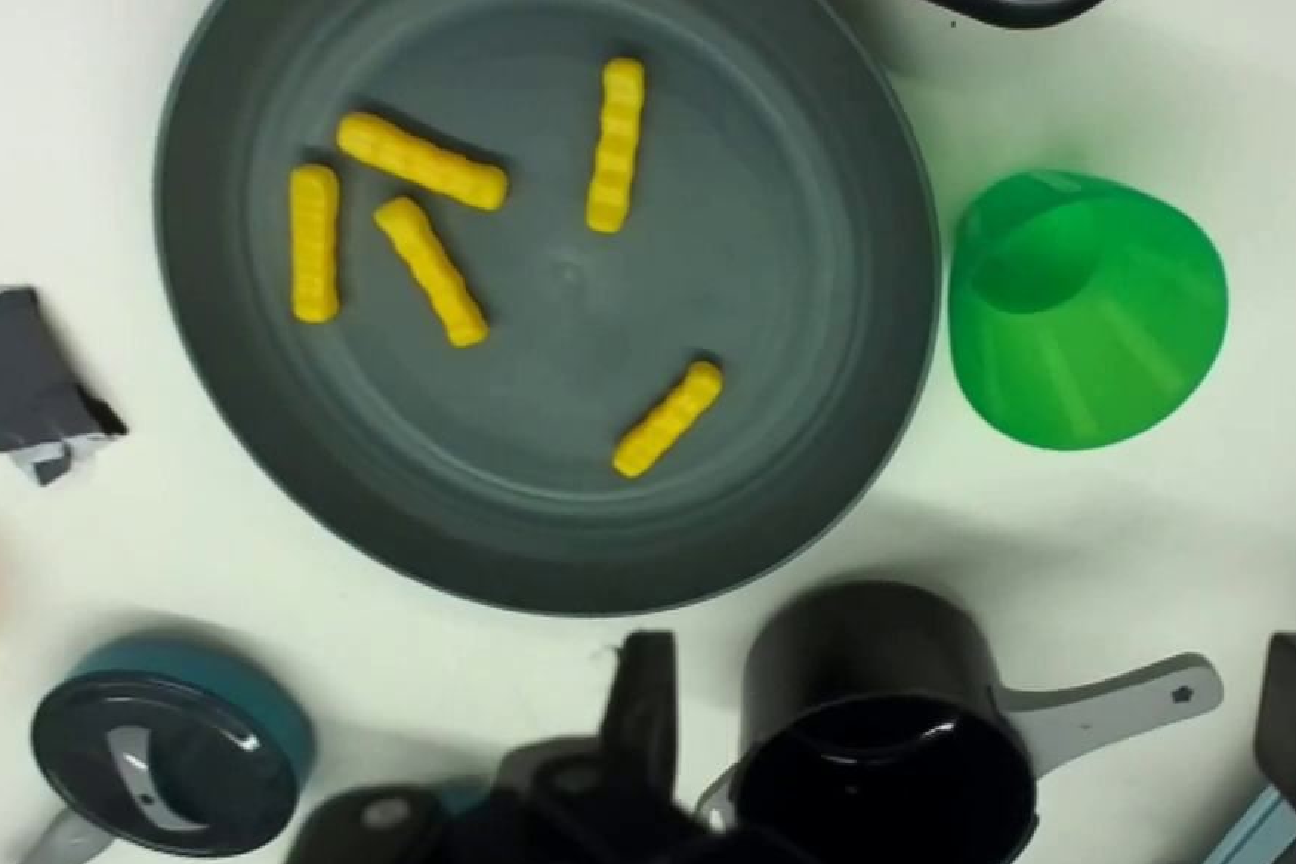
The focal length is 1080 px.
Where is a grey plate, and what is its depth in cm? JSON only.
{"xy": [750, 261], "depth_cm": 37.5}
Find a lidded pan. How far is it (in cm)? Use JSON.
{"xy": [175, 749], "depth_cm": 46.5}
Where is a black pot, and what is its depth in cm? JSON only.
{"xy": [869, 690], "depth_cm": 37.5}
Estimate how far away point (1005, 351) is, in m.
0.328
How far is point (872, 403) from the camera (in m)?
0.381
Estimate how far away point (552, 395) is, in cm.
40.3
